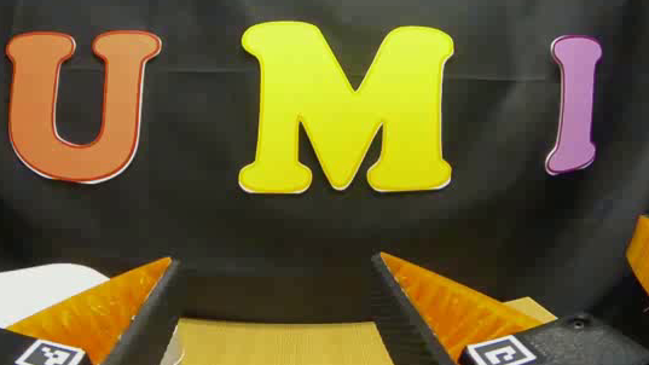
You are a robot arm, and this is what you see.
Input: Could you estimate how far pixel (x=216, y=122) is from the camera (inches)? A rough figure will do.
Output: It's roughly 22 in from the lens.
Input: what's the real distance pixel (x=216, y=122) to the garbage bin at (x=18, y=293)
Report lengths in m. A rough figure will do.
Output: I get 0.39 m.
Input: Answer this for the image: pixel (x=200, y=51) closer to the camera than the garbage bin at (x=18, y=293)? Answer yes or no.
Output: No
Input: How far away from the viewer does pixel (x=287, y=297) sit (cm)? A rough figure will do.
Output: It's about 66 cm away.
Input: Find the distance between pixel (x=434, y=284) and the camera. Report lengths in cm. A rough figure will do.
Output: Estimated at 13 cm.
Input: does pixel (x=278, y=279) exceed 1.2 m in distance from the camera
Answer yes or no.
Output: No
